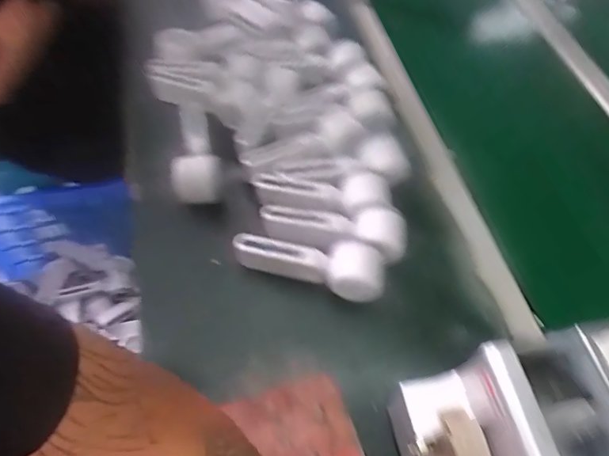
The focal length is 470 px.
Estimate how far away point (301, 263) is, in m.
0.518
